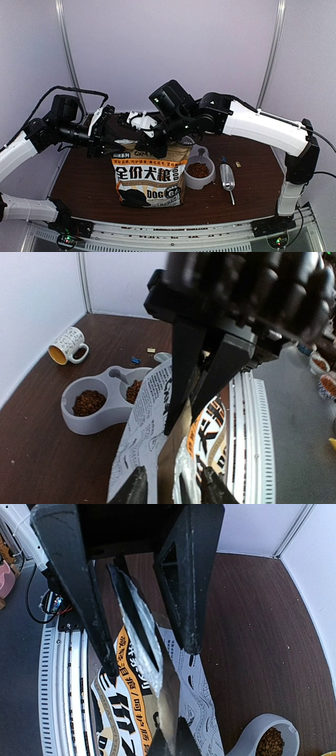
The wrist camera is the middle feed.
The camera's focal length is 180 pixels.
Looking at this photo, is the mug near (65,344) or the bowl near (79,422) farther from where the picture was taken?
the mug
If I'm looking through this camera, how far away is the blue clip near (135,360)? Use cm.
57.0 centimetres
Need to know the nearer one: the spot at pixel (62,293) or the spot at pixel (282,488).
the spot at pixel (282,488)
Identify the one closer to the camera: the spot at pixel (71,464) or the spot at pixel (82,314).
the spot at pixel (71,464)
Between the spot at pixel (37,470) and the spot at pixel (323,430), which is further from where the shot was taken?
the spot at pixel (323,430)
